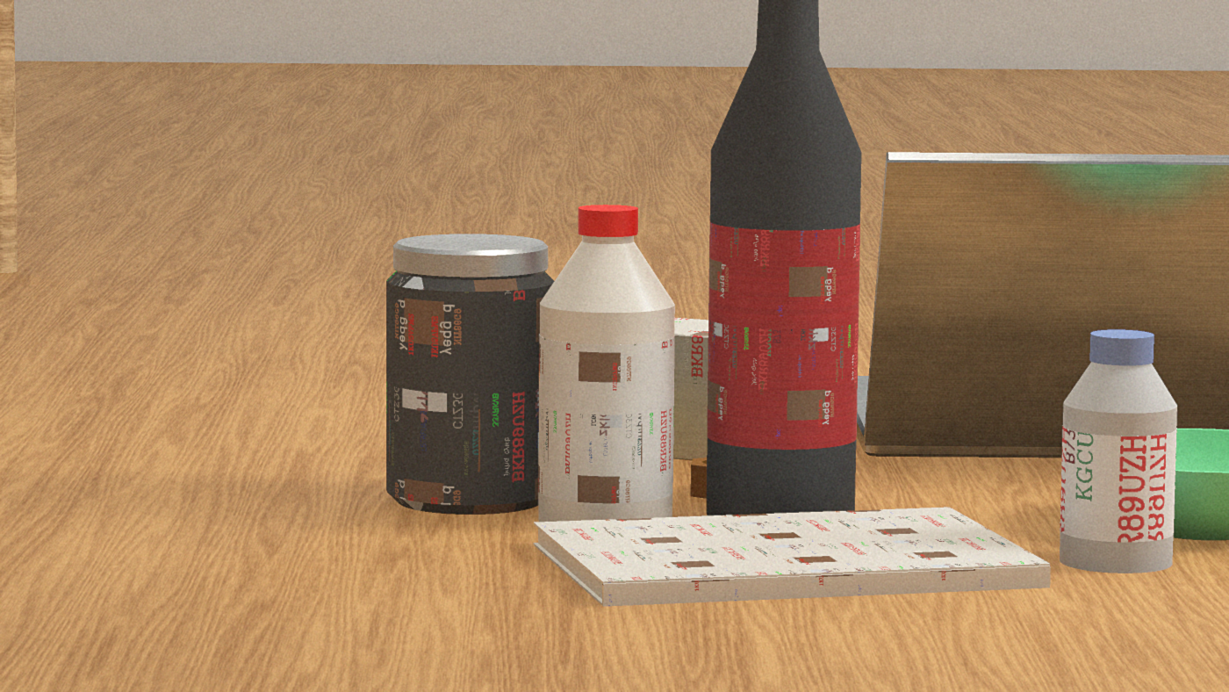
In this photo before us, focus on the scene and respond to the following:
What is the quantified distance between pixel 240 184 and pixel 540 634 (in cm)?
196.2

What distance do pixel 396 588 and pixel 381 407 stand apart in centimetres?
53.0

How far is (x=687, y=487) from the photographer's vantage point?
2014 mm

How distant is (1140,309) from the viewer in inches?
80.52

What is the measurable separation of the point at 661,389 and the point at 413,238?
0.17 meters

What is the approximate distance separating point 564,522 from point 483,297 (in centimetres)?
13.2

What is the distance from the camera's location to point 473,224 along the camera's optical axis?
325.7cm

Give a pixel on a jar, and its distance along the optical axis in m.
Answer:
(464,372), 1.916 m

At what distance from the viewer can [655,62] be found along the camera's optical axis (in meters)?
5.23

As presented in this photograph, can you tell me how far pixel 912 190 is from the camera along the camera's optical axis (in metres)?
1.99

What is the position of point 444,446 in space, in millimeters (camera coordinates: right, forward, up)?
(-86, 1923, -51)

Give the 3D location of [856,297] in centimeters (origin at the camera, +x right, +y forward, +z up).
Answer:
(12.2, 191.4, 2.5)

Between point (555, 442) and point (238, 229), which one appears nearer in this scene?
point (555, 442)

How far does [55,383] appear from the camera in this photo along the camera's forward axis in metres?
2.35

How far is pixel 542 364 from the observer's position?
1897 mm

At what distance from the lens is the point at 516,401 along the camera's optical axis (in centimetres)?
192.6

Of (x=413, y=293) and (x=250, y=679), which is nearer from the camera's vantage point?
(x=250, y=679)

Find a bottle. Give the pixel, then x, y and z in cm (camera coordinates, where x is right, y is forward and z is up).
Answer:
(1118, 460), at (23.8, 179.2, -5.4)
